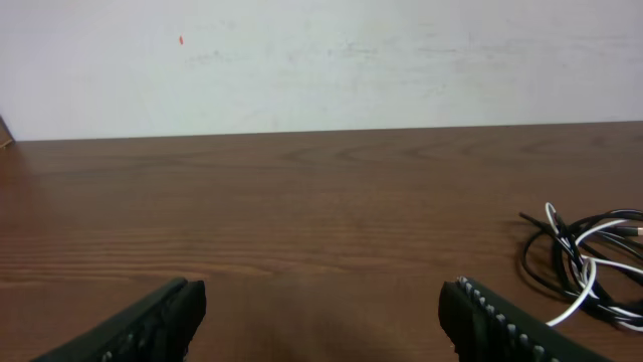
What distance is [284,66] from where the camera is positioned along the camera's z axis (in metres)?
0.555

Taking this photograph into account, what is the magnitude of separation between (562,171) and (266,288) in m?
0.456

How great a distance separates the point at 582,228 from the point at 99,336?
0.413 m

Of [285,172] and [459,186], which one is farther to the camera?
[285,172]

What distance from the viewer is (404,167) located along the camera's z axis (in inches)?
19.45

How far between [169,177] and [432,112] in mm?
468

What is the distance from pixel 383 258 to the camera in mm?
335

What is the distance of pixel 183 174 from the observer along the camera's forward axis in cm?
48.7

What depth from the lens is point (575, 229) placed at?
335mm

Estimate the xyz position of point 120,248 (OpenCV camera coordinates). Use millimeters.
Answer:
(-222, 74, 353)

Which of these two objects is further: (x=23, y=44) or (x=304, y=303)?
(x=23, y=44)

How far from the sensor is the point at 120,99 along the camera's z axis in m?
0.570

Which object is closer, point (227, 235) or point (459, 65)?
point (227, 235)

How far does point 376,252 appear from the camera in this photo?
0.343 metres

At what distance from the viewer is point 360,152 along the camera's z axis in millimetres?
539

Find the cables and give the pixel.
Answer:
(582, 266)

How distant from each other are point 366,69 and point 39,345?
1.765 feet

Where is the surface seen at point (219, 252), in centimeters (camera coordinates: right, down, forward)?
(-11.1, 7.6, 34.6)
